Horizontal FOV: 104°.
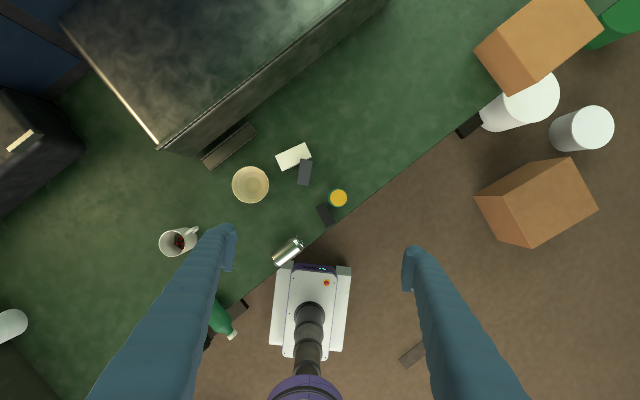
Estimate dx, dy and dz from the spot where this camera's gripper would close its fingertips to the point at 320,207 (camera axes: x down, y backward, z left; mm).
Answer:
(-36, -613, -3)

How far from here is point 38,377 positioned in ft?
3.048

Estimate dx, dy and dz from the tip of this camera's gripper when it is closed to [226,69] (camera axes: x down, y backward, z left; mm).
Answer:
(-438, -428, 267)

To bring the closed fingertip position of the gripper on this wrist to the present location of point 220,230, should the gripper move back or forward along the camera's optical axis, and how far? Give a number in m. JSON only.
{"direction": "back", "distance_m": 0.027}

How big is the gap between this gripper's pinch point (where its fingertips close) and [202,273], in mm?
166

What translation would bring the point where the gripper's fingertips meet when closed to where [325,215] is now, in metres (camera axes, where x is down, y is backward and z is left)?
(-0.007, -0.614, -0.021)

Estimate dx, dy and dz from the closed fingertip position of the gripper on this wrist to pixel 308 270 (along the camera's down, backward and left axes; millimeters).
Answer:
(382, -1296, 72)

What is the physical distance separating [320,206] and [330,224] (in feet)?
0.244

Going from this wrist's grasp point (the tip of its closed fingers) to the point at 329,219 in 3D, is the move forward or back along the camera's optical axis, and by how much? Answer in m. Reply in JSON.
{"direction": "forward", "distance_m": 0.615}

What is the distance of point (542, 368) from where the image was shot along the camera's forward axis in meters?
1.870

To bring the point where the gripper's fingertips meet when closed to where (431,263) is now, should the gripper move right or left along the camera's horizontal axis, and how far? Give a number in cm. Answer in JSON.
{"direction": "right", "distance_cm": 10.7}

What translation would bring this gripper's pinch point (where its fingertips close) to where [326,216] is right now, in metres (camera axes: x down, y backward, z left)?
(-0.004, -0.614, -0.024)

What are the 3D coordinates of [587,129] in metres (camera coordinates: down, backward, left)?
(-0.461, -1.649, -1.748)

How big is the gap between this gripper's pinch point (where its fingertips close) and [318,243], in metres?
1.541

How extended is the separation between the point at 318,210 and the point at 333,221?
0.067 metres

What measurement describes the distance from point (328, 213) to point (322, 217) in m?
0.026

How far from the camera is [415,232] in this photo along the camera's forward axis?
1827mm

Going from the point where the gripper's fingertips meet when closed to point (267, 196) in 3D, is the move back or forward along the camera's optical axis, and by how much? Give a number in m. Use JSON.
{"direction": "forward", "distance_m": 0.639}

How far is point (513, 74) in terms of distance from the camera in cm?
85.9

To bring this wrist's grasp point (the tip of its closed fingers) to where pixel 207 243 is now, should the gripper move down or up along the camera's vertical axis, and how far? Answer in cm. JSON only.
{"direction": "up", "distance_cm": 2.6}
